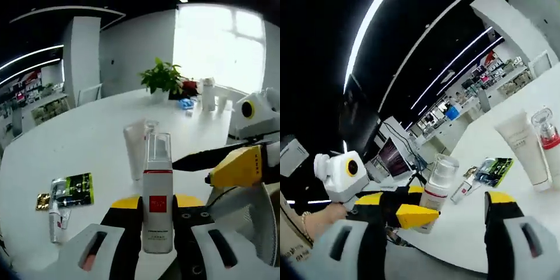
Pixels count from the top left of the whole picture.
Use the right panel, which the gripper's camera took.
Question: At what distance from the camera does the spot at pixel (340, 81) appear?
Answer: Approximately 180.2 centimetres.

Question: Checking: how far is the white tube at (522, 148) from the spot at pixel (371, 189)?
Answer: Approximately 25.6 centimetres.

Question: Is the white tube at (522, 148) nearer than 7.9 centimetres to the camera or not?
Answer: No.

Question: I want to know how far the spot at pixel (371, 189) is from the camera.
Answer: Approximately 18.2 centimetres.

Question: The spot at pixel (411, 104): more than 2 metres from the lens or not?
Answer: Yes.

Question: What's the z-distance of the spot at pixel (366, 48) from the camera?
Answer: Approximately 168.3 centimetres.

